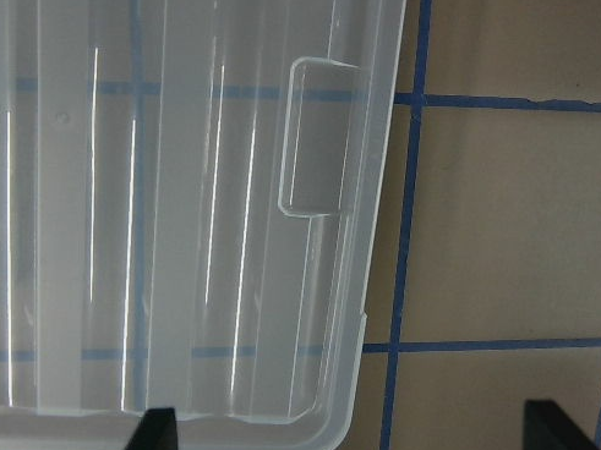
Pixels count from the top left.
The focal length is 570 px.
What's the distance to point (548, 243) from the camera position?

55.0 centimeters

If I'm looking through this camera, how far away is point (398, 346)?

55.8 centimeters

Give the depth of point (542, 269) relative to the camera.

55.7 centimeters

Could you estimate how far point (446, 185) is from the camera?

52.1 centimeters

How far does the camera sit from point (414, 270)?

53.9 centimeters

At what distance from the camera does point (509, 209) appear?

53.5 centimeters

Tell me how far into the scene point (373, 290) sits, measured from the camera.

53.9 centimeters

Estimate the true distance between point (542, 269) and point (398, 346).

16.0 centimeters

